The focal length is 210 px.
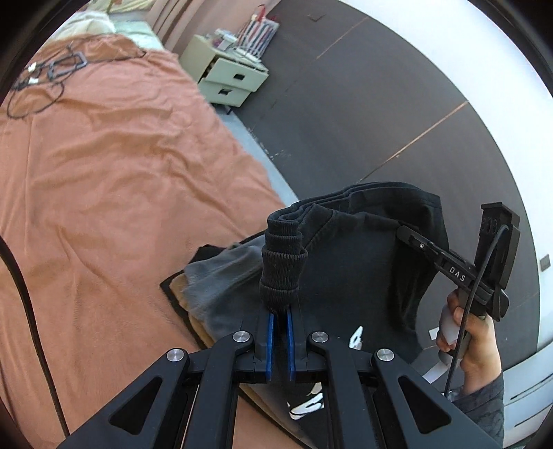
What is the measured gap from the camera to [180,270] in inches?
8.36

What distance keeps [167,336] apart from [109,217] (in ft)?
0.482

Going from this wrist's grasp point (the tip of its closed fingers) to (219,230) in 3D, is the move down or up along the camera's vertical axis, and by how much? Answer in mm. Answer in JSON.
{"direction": "up", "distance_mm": 45}

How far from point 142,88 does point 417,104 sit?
1.097 metres

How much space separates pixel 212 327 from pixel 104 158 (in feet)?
0.859

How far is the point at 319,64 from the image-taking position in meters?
0.880

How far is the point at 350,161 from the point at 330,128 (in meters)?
0.213

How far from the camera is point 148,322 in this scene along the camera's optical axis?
0.553ft

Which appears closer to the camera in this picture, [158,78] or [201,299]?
[201,299]

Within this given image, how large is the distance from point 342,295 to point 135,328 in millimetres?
194

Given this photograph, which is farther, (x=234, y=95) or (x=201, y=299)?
(x=234, y=95)

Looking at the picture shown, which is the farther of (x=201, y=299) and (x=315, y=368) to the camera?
(x=201, y=299)

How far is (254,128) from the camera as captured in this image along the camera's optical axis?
4.147ft

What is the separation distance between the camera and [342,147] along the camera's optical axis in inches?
39.88

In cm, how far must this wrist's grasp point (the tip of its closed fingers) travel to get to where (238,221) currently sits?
19.6

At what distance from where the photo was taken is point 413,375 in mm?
49

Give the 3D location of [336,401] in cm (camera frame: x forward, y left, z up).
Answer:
(4.5, -1.7, -4.6)

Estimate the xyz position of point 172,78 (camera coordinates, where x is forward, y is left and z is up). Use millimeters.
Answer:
(374, 265, 404)

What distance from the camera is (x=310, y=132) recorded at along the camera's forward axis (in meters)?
1.081

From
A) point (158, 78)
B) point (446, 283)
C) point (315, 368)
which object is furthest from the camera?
point (446, 283)

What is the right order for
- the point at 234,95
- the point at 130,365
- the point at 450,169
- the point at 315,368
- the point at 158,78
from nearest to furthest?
the point at 315,368 < the point at 130,365 < the point at 158,78 < the point at 450,169 < the point at 234,95

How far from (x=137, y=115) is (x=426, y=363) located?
1.851 m

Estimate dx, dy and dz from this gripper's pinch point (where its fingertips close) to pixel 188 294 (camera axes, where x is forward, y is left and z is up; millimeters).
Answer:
(33, 74, -13)

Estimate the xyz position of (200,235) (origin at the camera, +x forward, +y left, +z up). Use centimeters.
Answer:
(25.7, 9.7, 0.3)

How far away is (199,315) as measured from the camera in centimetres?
15.8

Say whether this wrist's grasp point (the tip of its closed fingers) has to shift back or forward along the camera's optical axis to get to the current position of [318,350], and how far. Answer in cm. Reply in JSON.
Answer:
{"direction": "back", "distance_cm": 6.0}

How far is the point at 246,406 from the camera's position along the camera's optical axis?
177 mm
